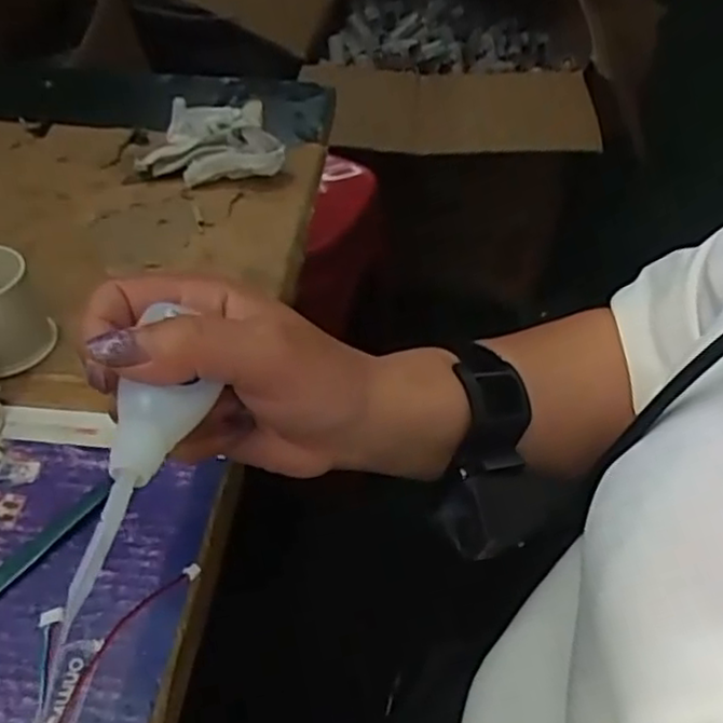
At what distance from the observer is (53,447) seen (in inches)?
14.46

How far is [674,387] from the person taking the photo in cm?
24.1

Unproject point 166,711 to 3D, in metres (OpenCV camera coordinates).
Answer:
(-0.076, 0.136, 0.279)

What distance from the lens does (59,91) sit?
688mm

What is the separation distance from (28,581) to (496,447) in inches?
8.46

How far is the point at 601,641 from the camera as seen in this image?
0.760ft

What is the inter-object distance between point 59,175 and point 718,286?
456 mm

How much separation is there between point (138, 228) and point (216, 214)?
0.175 feet

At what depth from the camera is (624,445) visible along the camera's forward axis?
10.56 inches

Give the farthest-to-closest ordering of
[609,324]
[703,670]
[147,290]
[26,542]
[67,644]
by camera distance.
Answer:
[609,324] → [26,542] → [67,644] → [147,290] → [703,670]

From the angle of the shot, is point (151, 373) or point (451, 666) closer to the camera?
point (151, 373)

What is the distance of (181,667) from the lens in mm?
293

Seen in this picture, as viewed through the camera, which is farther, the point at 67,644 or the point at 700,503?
the point at 67,644

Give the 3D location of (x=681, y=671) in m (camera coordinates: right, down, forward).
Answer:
(0.091, 0.088, 0.205)

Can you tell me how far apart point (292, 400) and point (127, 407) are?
0.06 metres

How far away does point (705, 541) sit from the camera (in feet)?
0.71

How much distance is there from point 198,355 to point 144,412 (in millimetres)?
25

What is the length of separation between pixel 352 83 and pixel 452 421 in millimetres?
1059

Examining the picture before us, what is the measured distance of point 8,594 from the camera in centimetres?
30.7

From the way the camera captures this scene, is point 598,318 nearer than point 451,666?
No

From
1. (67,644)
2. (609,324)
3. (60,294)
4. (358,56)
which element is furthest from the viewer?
(358,56)

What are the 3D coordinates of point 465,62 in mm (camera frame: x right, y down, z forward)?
(228, -653, 1664)

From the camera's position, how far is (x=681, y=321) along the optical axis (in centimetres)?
34.6
